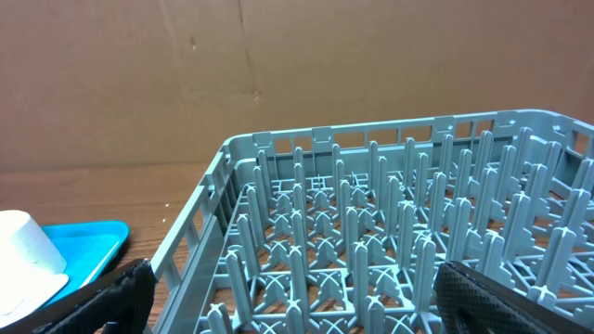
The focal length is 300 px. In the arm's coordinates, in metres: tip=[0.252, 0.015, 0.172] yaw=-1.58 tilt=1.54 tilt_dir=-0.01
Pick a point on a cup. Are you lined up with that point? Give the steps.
Cup: pixel (22, 250)
Where the gripper would land, going straight down: below the picture
Offset right in the picture: about -0.314 m
Offset up in the picture: about 0.182 m
Picture right, in the arm's axes = (cos(yaw), sin(yaw)) = (cos(-1.58), sin(-1.58)) = (-0.009, -1.000)
Picture up, in the arm's axes = (-sin(yaw), cos(yaw)) = (1.000, -0.009)
Move = offset right * picture right + offset up * picture up = -0.314 * (-0.009, -1.000) + 0.182 * (1.000, -0.009) = (0.185, 0.312) m
Goal = tip + move = (0.252, 0.015) + (0.185, 0.312) = (0.437, 0.327) m
Distance to move = sqrt(0.185^2 + 0.312^2) = 0.363 m
Lined up (within 0.02 m)? 0.363 >= 0.02, so no
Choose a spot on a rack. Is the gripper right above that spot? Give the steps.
Rack: pixel (372, 223)
Where the gripper would land, going straight down: below the picture
Offset right in the picture: about 0.078 m
Offset up in the picture: about 0.227 m
Picture right, in the arm's axes = (cos(yaw), sin(yaw)) = (cos(-1.58), sin(-1.58)) = (-0.009, -1.000)
Picture up, in the arm's axes = (-sin(yaw), cos(yaw)) = (1.000, -0.009)
Move = offset right * picture right + offset up * picture up = 0.078 * (-0.009, -1.000) + 0.227 * (1.000, -0.009) = (0.226, -0.080) m
Goal = tip + move = (0.252, 0.015) + (0.226, -0.080) = (0.478, -0.065) m
Distance to move = sqrt(0.226^2 + (-0.080)^2) = 0.240 m
Lined up (within 0.02 m)? 0.240 >= 0.02, so no
